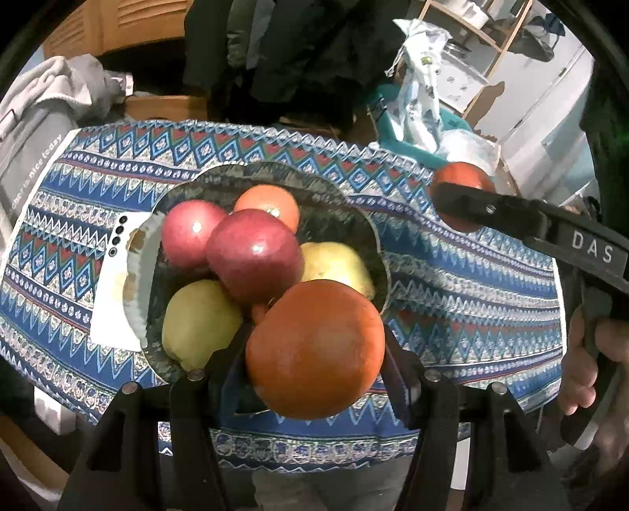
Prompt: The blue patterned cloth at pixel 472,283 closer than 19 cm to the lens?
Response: Nope.

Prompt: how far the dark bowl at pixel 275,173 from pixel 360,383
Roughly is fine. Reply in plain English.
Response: roughly 23 cm

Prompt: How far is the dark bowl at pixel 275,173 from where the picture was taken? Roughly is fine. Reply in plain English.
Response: Estimated at 25 cm.

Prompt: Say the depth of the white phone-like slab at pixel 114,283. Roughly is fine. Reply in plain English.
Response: Approximately 19 cm.

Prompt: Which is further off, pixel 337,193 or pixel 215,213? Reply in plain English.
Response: Pixel 337,193, I'd say.

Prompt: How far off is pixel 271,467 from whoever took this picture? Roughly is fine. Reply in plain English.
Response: 16 cm or so.

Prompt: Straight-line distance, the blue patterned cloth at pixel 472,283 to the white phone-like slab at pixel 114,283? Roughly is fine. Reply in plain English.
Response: My estimate is 48 cm.

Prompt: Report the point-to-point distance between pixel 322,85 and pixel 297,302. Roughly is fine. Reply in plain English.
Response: approx 60 cm

